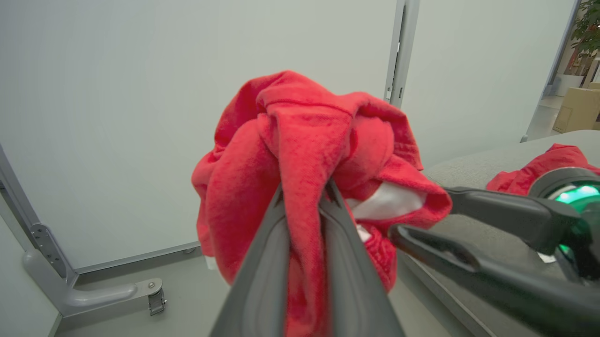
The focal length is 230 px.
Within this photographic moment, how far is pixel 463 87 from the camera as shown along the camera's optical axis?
871 mm

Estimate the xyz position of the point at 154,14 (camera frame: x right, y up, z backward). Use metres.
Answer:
(-0.290, 0.290, -0.439)

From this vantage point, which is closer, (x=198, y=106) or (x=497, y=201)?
(x=497, y=201)

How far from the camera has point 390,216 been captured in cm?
11.1

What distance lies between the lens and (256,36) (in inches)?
20.87

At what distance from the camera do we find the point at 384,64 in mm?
701

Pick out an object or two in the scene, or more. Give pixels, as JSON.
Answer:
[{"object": "garment", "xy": [300, 140]}]

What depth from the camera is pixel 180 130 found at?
21.45 inches

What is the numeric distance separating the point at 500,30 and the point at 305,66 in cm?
81.1

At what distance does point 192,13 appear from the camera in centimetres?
46.3

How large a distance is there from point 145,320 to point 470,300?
2.454ft

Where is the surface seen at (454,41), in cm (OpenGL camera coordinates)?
(53.0, 41.0, -76.7)

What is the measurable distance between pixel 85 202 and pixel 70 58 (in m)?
0.325

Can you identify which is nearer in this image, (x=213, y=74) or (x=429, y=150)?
(x=213, y=74)

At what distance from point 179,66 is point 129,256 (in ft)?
1.754

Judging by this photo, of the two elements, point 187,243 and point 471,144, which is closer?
point 187,243

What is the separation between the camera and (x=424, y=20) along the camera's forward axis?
0.694 meters

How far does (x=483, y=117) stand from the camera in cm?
99.4
